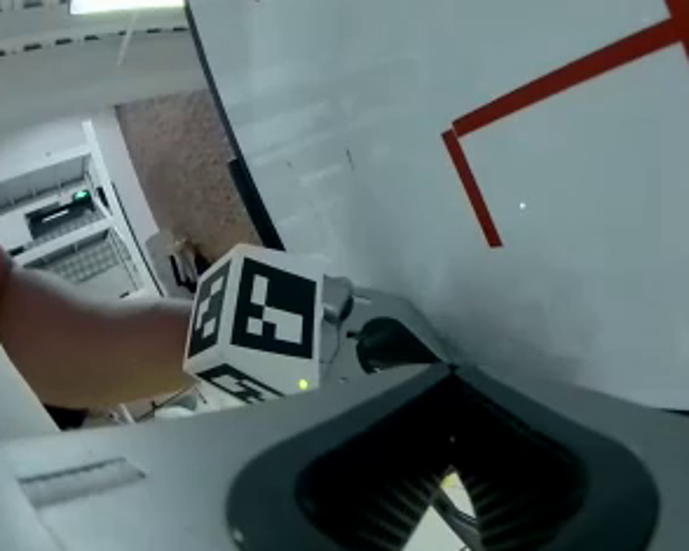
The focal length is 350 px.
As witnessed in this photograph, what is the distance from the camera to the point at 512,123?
15.6cm

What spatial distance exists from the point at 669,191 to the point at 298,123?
312 millimetres

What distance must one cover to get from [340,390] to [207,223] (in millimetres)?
5514

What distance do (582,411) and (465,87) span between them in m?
0.168

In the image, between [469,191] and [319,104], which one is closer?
[469,191]

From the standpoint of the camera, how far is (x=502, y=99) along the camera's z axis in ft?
0.502

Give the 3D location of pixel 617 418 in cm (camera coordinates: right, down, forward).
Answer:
(5.7, 3.6, 6.4)

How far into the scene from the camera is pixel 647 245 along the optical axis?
13.0 cm

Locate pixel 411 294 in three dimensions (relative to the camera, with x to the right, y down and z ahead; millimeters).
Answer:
(59, 18, 321)

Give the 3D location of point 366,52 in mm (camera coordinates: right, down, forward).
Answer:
(8, -150, 212)

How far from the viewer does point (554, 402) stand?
3.15 inches

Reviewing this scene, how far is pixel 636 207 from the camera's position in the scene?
126mm

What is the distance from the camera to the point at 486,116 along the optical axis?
16.6cm

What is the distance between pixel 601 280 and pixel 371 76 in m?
0.200

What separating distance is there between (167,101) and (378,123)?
5651mm

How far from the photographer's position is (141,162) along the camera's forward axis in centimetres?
584.0

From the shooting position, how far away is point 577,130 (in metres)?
0.130

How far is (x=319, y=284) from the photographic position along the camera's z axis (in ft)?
0.802

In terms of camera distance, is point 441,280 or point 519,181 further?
point 441,280

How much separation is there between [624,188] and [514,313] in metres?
0.123

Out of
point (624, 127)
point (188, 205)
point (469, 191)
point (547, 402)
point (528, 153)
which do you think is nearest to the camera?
point (547, 402)

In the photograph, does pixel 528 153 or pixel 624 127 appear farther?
pixel 528 153

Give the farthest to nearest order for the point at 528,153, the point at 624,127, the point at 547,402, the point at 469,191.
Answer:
the point at 469,191 → the point at 528,153 → the point at 624,127 → the point at 547,402
